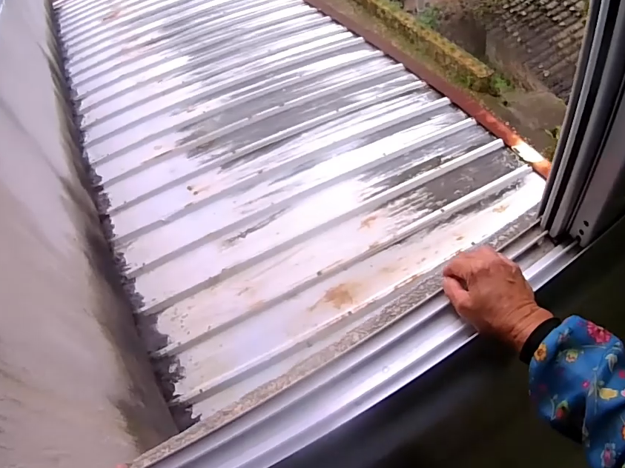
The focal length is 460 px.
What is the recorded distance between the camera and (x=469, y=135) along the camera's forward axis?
7.412 ft

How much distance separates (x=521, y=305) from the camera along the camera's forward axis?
426 millimetres

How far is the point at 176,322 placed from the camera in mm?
1770

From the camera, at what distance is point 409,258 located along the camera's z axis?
6.298 feet

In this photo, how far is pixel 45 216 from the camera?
1.306 metres

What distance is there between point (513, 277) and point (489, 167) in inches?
74.16

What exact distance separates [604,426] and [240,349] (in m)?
1.482

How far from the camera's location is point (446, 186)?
2.132 metres

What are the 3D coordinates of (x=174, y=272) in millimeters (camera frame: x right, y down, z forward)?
(-593, 163, 1908)

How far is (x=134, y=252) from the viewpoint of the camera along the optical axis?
6.458 ft

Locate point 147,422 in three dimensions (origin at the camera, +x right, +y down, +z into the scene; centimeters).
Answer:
(-49.2, 55.3, 121.6)

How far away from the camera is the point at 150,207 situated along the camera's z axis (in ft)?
6.965

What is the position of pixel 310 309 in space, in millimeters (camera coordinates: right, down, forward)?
(-8, 297, 1792)

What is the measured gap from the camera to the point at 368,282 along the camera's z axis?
184.8 centimetres

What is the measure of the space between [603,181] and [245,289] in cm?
161.4
